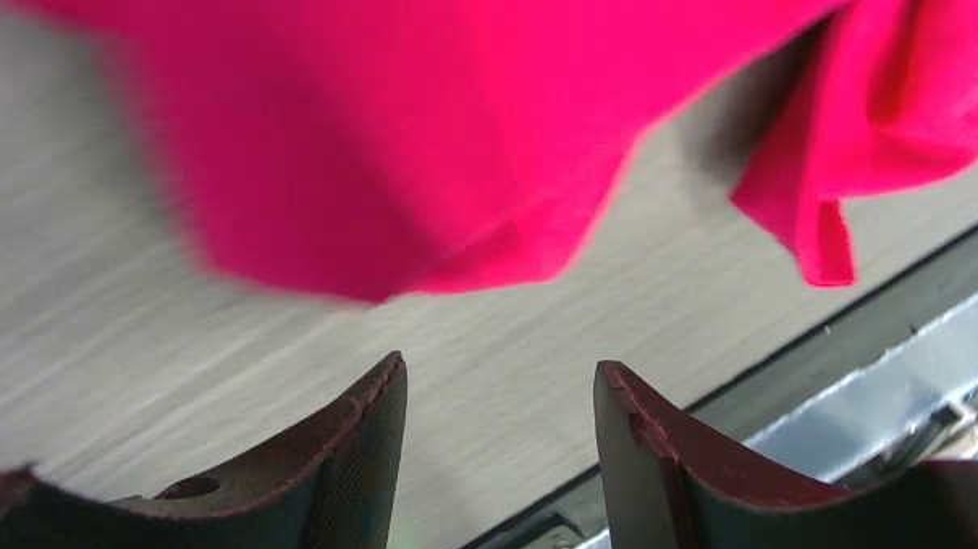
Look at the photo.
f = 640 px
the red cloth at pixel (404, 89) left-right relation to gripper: Left
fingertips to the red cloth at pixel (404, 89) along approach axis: 1.1 in
